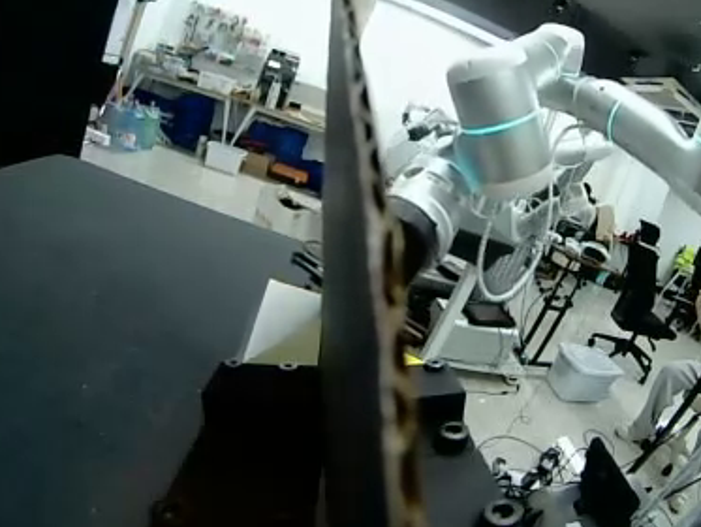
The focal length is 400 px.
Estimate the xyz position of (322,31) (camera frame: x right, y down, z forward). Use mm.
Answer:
(-331, -2777, 4186)

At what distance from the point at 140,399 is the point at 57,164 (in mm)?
563

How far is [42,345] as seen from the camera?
25.8 cm

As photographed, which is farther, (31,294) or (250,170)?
(250,170)

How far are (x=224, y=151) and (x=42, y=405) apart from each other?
3947 mm

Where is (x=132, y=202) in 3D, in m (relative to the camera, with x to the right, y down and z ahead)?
(-0.362, -0.088, 0.584)

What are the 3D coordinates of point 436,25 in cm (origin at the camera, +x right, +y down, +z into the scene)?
(111.2, -287.9, 417.4)

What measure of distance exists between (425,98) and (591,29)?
258.4cm

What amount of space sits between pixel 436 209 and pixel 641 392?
117.85 inches

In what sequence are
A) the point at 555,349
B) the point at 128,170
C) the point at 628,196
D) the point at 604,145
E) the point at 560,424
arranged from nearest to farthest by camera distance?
the point at 604,145
the point at 560,424
the point at 555,349
the point at 128,170
the point at 628,196

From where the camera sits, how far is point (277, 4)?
4.05m

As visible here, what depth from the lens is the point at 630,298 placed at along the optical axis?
8.115ft

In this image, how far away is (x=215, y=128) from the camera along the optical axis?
13.681ft

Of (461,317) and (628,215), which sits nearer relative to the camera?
(461,317)

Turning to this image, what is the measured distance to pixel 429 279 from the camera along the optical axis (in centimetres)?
219.5

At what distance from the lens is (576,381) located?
75.07 inches

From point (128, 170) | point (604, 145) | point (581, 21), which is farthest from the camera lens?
point (581, 21)

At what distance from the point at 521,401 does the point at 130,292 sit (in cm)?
200.1

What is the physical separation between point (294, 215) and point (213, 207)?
0.94m

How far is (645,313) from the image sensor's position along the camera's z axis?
2.45 m

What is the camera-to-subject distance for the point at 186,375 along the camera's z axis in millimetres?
320

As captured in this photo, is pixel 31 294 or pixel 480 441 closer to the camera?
pixel 31 294

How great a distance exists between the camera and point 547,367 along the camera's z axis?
7.486 ft
